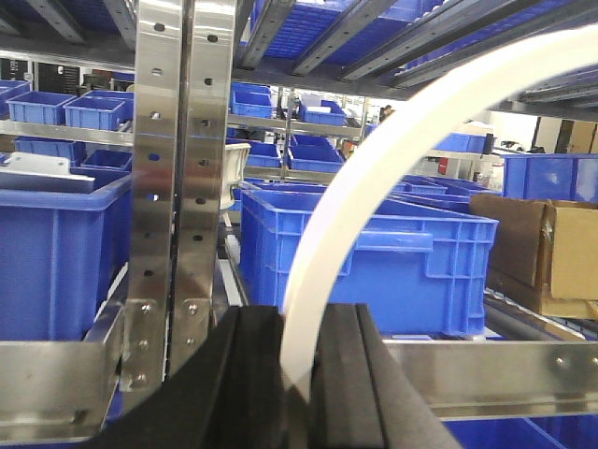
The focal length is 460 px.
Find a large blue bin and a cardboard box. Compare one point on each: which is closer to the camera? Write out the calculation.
Large blue bin: pixel (65, 240), depth ~ 44.6 cm
Cardboard box: pixel (545, 252), depth ~ 71.9 cm
Compare the depths: 44.6 < 71.9
Closer to the camera: large blue bin
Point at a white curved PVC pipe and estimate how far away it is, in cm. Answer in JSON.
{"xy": [487, 79], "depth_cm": 9.0}
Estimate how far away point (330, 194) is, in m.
0.097
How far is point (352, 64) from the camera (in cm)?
117.9
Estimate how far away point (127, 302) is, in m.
0.498
